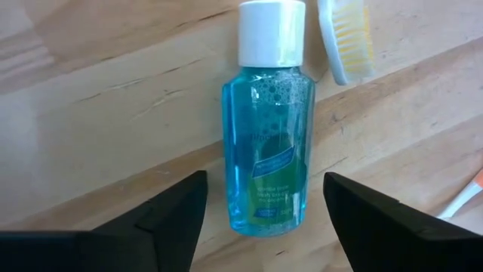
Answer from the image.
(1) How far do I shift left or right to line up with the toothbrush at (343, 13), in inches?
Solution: Right by 1.1 in
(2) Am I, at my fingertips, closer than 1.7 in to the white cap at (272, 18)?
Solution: No
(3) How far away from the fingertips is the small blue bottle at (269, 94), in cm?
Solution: About 4.3 cm
